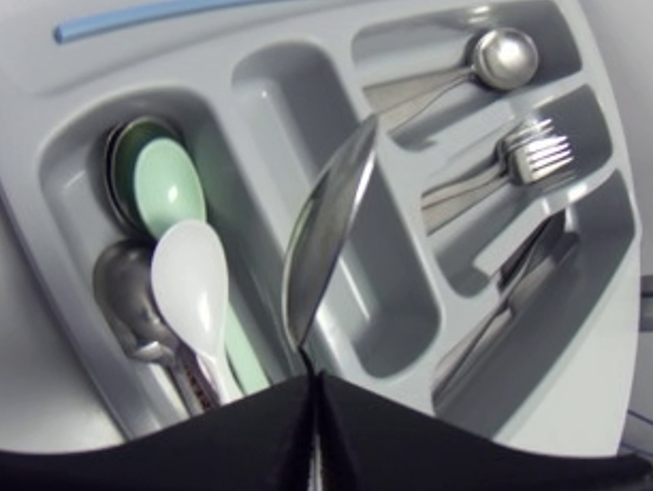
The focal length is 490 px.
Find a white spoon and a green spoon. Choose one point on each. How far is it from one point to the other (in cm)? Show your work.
White spoon: at (186, 259), depth ~ 14.7 cm
Green spoon: at (167, 188), depth ~ 15.2 cm
Gap in the image plane ~ 2.5 cm
Depth gap = 15.2 - 14.7 = 0.5 cm
Distance = sqrt(gap in the image plane**2 + depth gap**2) = sqrt(2.5**2 + 0.5**2) = 2.5 cm
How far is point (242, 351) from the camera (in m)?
0.163
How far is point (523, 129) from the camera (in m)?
0.293
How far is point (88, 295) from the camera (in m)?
0.124
